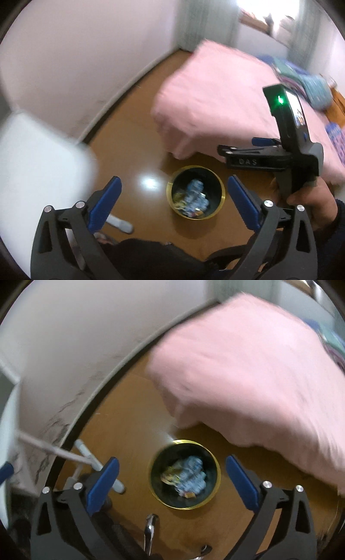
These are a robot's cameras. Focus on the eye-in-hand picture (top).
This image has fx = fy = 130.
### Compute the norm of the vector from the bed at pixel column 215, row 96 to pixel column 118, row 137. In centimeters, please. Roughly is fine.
69

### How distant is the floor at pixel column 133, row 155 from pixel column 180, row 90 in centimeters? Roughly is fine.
50

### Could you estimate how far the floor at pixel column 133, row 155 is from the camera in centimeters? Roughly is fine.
83

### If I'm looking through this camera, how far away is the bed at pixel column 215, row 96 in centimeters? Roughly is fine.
61

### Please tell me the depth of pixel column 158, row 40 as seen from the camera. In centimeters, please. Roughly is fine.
130

